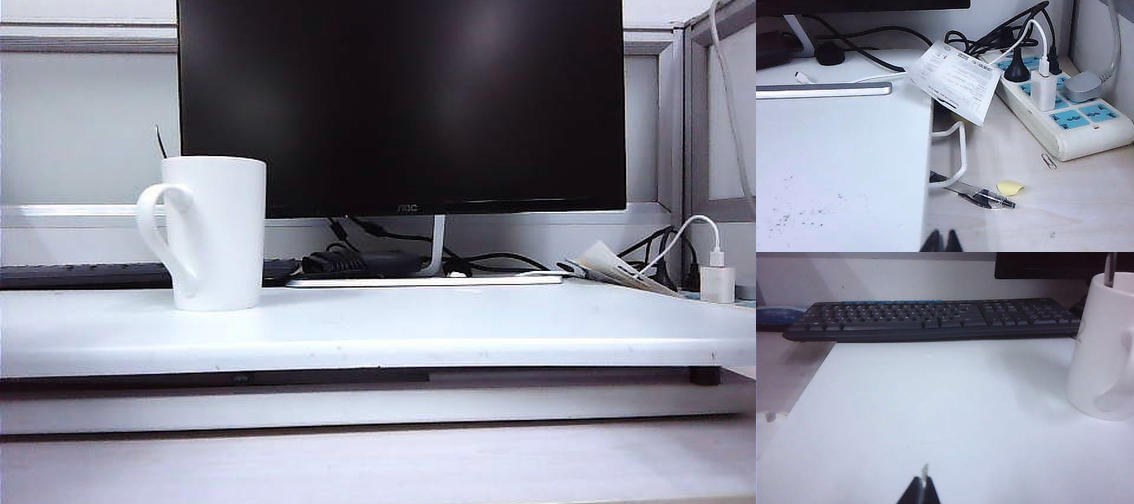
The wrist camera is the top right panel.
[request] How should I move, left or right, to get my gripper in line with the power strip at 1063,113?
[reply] right
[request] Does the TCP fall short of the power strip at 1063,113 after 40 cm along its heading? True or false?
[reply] false
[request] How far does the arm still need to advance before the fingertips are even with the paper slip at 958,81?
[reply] 33.5 cm
